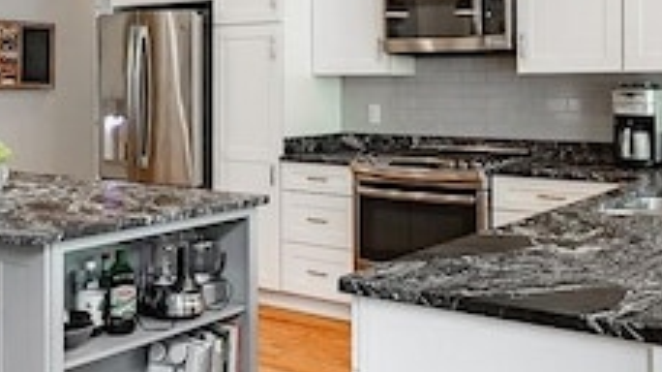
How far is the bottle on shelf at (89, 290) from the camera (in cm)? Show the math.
Endpoints: (94, 258), (90, 329)
True size: about 22.0 cm
Apparent size = sqrt((94 - 90)^2 + (329 - 258)^2) = 71 px
Focal length: about 900 px
Depth = focal length * true size / apparent size = 900 * 22.0 / 71 = 278.9 cm
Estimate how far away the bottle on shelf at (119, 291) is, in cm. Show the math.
Endpoints: (121, 247), (121, 334)
True size: about 27.2 cm
Apparent size = 334 - 247 = 87 px
Depth = focal length * true size / apparent size = 900 * 27.2 / 87 = 281.4 cm
